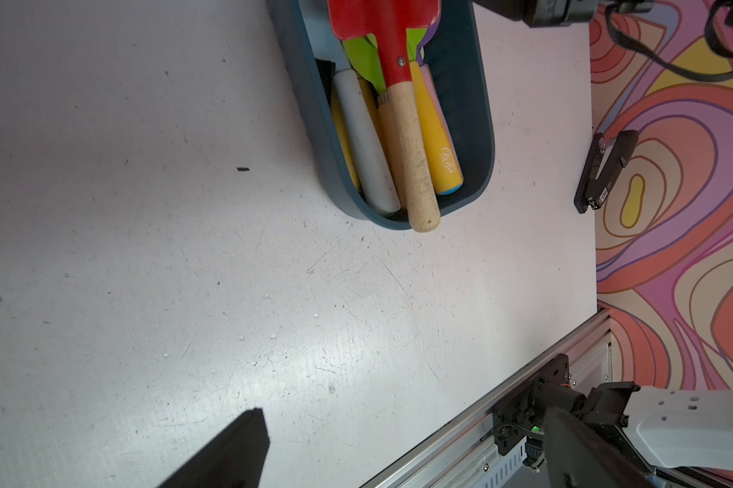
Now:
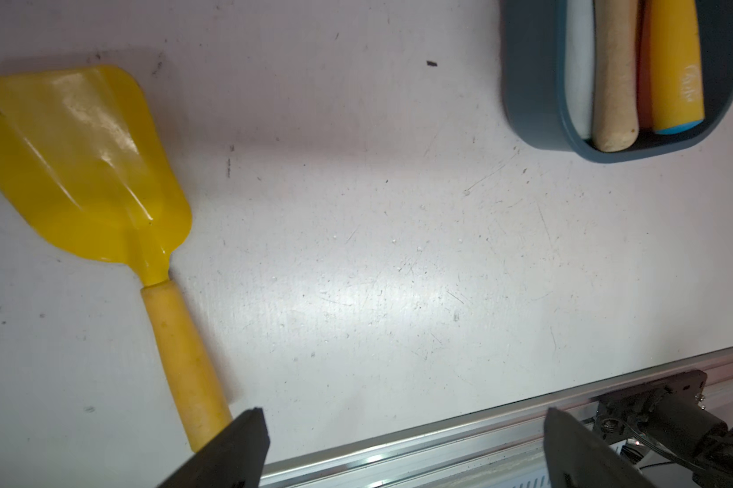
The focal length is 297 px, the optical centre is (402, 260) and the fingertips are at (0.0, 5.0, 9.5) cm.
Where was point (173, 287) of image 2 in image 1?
out of view
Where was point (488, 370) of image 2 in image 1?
[379, 427]
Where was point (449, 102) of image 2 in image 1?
[270, 198]
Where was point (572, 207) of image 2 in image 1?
[415, 257]
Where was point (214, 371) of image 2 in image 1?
out of view
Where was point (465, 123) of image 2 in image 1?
[292, 212]
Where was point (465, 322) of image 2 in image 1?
[342, 390]
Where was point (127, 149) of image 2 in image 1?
out of view
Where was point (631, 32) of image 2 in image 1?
[419, 137]
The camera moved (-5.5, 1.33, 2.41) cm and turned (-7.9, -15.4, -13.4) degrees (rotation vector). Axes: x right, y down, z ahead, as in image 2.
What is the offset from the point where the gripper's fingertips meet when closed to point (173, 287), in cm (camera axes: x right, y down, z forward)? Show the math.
Match in image 1: out of view, so can't triangulate
Estimated depth ≈ 17.5 cm
Right of the camera = (x - centre x) · depth / focal length = (173 - 402) · 17.5 / 297 = -13.5 cm
Down from the camera = (y - centre y) · depth / focal length = (287 - 260) · 17.5 / 297 = 1.6 cm
From the fingertips = (right, down, depth) - fingertips = (-13.5, 1.6, 17.5) - (0.0, 5.0, 9.5) = (-13.5, -3.4, 8.0) cm
Would closing now pinch that exact spot? no
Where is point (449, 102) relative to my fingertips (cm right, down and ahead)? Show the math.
Match in image 1: (270, 198)
Lens distortion: small
Without the rotation = (270, 198) rotated by (7.9, 15.4, 13.4) degrees = (375, 141)
Parallax in x = 375 - 449 = -74 px
Pixels from centre = 375 - 402 = -27 px
Depth = (focal length · move right - pixels from centre · move ahead) / parallax = (297 · (-5.5) - (-27) · 2.41) / (-74) = (-1633.5 - (-65.07)) / (-74) = -1568.43 / (-74) = 21.2 cm
Right of the camera ≈ 3.3 cm
Down from the camera ≈ -10.5 cm
From the fingertips = (right, down, depth) - fingertips = (3.3, -10.5, 21.2) - (0.0, 5.0, 9.5) = (3.3, -15.5, 11.7) cm
Would closing now pinch that exact spot? no
